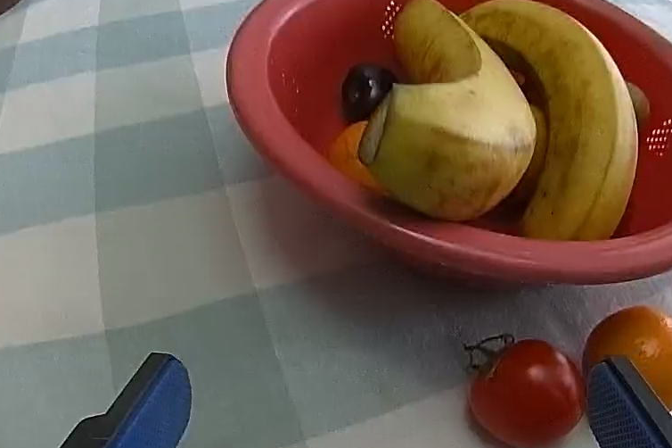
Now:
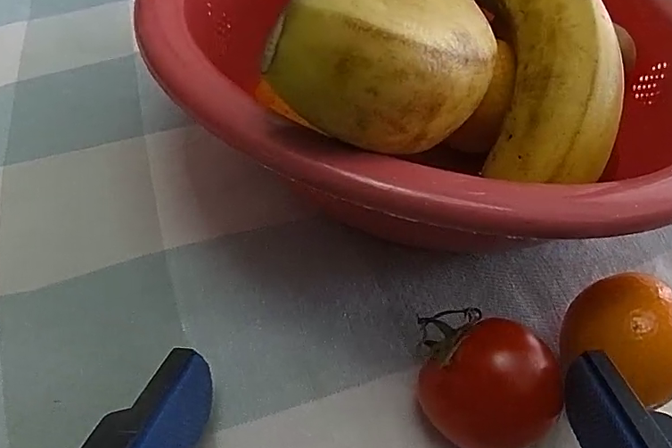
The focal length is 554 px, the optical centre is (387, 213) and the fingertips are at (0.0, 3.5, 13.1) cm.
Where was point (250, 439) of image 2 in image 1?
[337, 445]
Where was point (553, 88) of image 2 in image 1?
[579, 156]
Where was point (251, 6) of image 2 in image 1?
[317, 71]
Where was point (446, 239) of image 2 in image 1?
[496, 284]
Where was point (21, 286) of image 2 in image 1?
[127, 320]
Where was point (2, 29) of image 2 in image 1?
[71, 79]
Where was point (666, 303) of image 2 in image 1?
[668, 332]
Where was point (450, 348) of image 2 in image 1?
[493, 364]
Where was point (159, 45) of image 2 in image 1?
[255, 119]
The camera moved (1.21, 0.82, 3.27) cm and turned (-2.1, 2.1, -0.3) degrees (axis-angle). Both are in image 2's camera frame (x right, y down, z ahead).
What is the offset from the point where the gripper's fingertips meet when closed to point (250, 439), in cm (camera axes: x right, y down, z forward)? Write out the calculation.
In image 1: (337, 445)
Lens distortion: too large to triangulate
Depth by eye ~ 12.0 cm
Right of the camera ~ -3.2 cm
Down from the camera ~ 5.3 cm
From the fingertips = (right, down, depth) - fingertips = (-3.2, 5.3, 12.0) - (0.0, 3.5, 13.1) = (-3.2, 1.8, -1.1) cm
Between the fingers? maybe
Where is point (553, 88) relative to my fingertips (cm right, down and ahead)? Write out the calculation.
In image 1: (579, 156)
Lens distortion: small
With the camera's turn undone = (579, 156) rotated by (2.1, -2.1, 0.3) degrees = (558, 137)
Shift in y = 137 - 88 = 49 px
Pixels from centre = 137 - 213 = -76 px
Depth = (focal length * move down - pixels from centre * move ahead) / shift = (554 * 0.82 - (-76) * 3.27) / 49 = (454.28 - (-248.52)) / 49 = 702.8 / 49 = 14.3 cm
Right of the camera ~ 4.5 cm
Down from the camera ~ -3.4 cm
From the fingertips = (right, down, depth) - fingertips = (4.5, -3.4, 14.3) - (0.0, 3.5, 13.1) = (4.5, -6.9, 1.2) cm
Between the fingers? no
